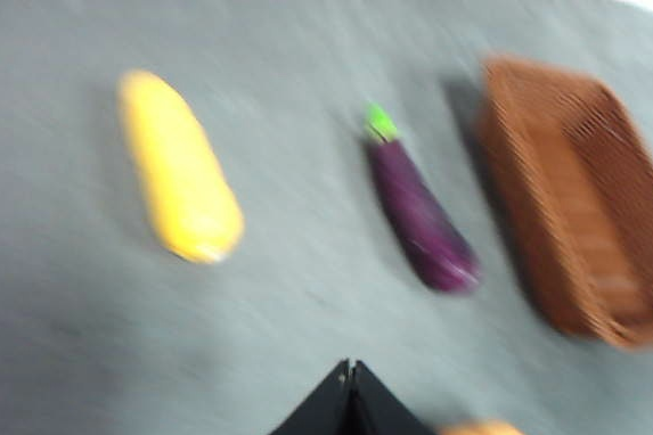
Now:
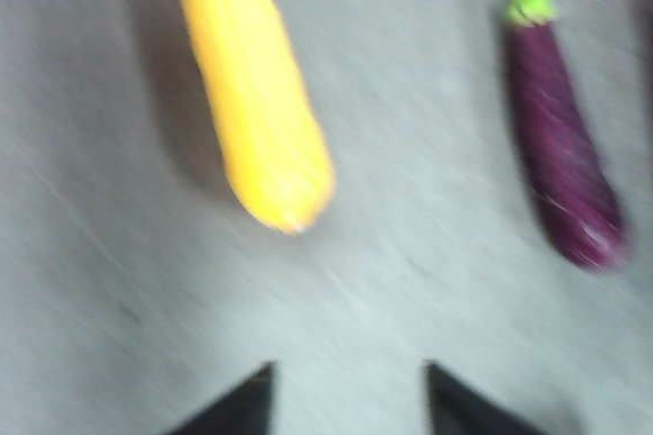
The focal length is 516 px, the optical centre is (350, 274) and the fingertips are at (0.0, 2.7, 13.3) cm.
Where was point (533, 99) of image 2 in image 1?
[393, 184]
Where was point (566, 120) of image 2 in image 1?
[419, 194]
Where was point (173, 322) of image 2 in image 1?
[106, 337]
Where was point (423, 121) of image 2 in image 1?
[313, 202]
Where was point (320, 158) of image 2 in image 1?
[230, 207]
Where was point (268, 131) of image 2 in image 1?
[188, 185]
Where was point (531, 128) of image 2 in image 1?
[396, 203]
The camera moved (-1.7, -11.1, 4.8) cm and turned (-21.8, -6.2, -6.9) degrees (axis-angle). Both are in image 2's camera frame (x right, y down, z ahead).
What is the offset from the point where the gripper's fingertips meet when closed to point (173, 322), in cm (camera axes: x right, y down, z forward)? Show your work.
In image 1: (106, 337)
Lens distortion: small
Corrected for the turn = (106, 337) rotated by (21.8, 6.2, 6.9) degrees = (170, 112)
Disparity in y = 112 − 322 = -210 px
Pixels from centre = 112 − 274 = -162 px
Depth = (focal length × move down − pixels from centre × move ahead) ÷ disparity = (516 × (-11.1) − (-162) × 4.8) ÷ (-210) = (-5727.6 − (-777.6)) ÷ (-210) = -4950 ÷ (-210) = 23.6 cm
Right of the camera = (x − centre x) × depth ÷ focal length = (173 − 350) × 23.6 ÷ 516 = -8.1 cm
Down from the camera = (y − centre y) × depth ÷ focal length = (322 − 274) × 23.6 ÷ 516 = 2.2 cm
From the fingertips = (right, down, depth) − fingertips = (-8.1, 2.2, 23.6) − (0.0, 2.7, 13.3) = (-8.1, -0.5, 10.3) cm
Between the fingers? no
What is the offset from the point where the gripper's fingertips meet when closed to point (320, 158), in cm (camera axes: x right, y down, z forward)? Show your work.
In image 1: (230, 207)
Lens distortion: small
Corrected for the turn = (230, 207) rotated by (21.8, 6.2, 6.9) degrees = (298, -23)
Disparity in y = -23 − 158 = -181 px
Pixels from centre = -23 − 274 = -297 px
Depth = (focal length × move down − pixels from centre × move ahead) ÷ disparity = (516 × (-11.1) − (-297) × 4.8) ÷ (-181) = (-5727.6 − (-1425.6)) ÷ (-181) = -4302 ÷ (-181) = 23.8 cm
Right of the camera = (x − centre x) × depth ÷ focal length = (320 − 350) × 23.8 ÷ 516 = -1.4 cm
Down from the camera = (y − centre y) × depth ÷ focal length = (158 − 274) × 23.8 ÷ 516 = -5.4 cm
From the fingertips = (right, down, depth) − fingertips = (-1.4, -5.4, 23.8) − (0.0, 2.7, 13.3) = (-1.4, -8.1, 10.5) cm
Between the fingers? no
